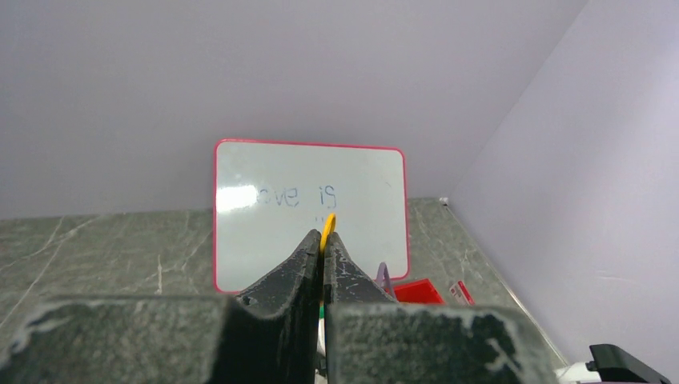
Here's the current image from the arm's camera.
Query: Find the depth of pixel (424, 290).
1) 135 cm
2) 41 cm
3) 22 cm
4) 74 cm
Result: 4
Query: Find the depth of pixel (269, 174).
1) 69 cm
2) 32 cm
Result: 1
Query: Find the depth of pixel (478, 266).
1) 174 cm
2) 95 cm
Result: 2
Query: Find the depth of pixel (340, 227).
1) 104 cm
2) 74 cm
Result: 2
